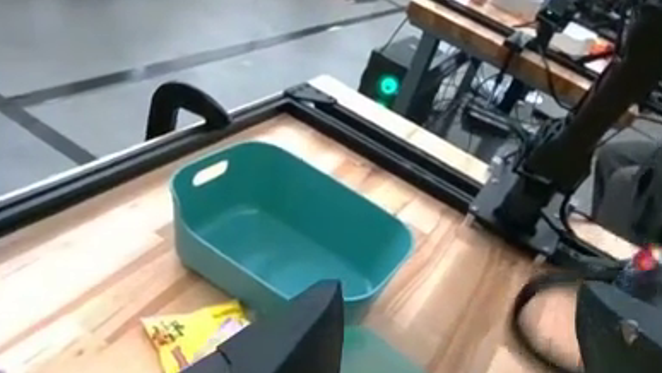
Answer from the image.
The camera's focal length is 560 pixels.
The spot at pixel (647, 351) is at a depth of 7.3 cm.
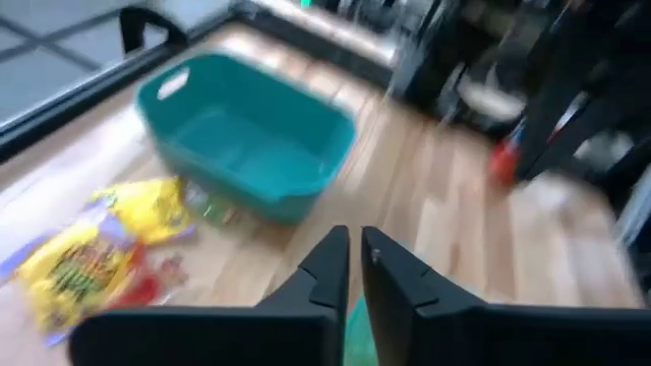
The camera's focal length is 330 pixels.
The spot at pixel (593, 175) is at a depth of 57.4 cm.
